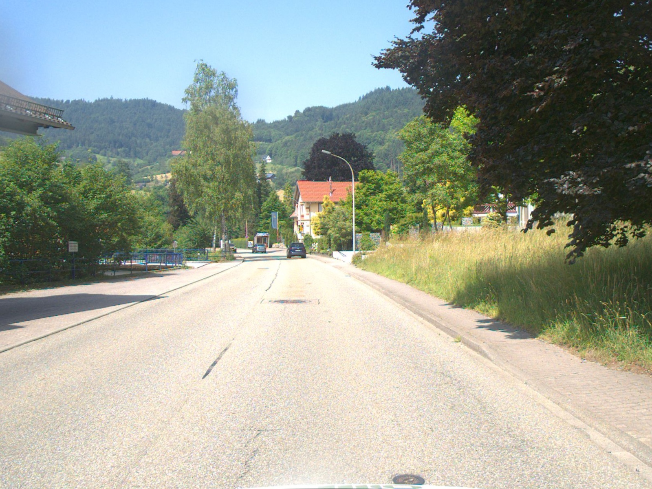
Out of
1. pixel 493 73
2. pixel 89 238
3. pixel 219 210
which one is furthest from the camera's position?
pixel 219 210

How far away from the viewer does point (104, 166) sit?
34.9 meters

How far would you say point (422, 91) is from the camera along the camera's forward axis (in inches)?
481

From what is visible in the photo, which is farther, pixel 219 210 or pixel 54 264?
pixel 219 210

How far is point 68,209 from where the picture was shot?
29.6 metres

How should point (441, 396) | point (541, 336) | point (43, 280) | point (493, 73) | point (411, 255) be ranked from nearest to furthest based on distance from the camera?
1. point (441, 396)
2. point (493, 73)
3. point (541, 336)
4. point (411, 255)
5. point (43, 280)

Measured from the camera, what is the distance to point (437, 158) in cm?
3874

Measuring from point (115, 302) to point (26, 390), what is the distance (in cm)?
1172

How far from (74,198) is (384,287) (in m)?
16.5

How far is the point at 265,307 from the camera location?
1550 centimetres

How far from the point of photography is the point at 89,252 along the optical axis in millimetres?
33878

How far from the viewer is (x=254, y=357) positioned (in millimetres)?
8940

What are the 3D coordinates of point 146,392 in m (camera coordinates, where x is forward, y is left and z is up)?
(6.81, 1.85, -1.46)

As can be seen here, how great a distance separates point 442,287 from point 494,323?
5.98m

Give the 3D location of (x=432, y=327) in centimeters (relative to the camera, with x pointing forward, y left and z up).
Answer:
(1193, -193, -144)

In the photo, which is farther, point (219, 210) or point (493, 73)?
point (219, 210)

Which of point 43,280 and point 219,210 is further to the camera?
point 219,210

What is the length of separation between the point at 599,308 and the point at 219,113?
51178 millimetres

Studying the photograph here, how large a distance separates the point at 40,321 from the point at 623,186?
11637 mm

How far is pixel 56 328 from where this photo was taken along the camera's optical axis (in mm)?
12808

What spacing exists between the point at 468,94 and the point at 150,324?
24.6ft

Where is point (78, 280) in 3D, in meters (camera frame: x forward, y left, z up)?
(32.45, 12.11, -1.71)

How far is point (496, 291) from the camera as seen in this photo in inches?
526
